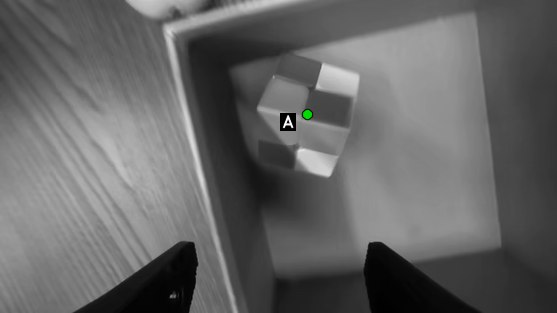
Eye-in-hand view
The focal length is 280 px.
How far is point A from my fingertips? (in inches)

3

